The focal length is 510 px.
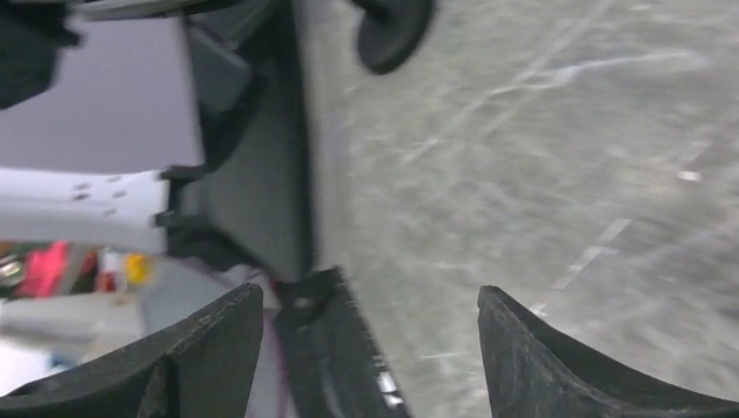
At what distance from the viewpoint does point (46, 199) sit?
1.412ft

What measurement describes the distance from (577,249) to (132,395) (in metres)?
0.301

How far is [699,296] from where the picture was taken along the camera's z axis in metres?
0.263

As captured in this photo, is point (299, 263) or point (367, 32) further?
point (367, 32)

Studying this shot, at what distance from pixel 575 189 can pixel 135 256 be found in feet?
2.672

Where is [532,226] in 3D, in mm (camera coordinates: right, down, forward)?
(115, 12, 353)

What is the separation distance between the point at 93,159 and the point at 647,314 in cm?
71.7

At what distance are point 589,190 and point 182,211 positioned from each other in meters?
0.336

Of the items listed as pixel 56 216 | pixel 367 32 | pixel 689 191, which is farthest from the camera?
pixel 367 32

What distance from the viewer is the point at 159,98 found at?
0.716 meters

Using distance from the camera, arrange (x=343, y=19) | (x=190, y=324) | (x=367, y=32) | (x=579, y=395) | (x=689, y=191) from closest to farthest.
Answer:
(x=579, y=395), (x=190, y=324), (x=689, y=191), (x=367, y=32), (x=343, y=19)

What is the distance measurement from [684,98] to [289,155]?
26.5 centimetres

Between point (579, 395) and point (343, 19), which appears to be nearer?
point (579, 395)

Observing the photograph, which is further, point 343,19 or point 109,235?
point 343,19

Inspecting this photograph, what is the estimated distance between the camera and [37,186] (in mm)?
433

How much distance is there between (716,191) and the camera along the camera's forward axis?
0.893 feet

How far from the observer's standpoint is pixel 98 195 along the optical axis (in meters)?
0.444

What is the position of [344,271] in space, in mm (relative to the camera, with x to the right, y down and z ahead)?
(-24, 61, 495)

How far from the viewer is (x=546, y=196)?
1.153 ft

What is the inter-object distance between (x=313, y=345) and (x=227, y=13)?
393mm

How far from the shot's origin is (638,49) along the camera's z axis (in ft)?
1.087

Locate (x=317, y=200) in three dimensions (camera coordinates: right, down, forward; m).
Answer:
(-0.016, -0.003, 0.160)

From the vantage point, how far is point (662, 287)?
10.96 inches
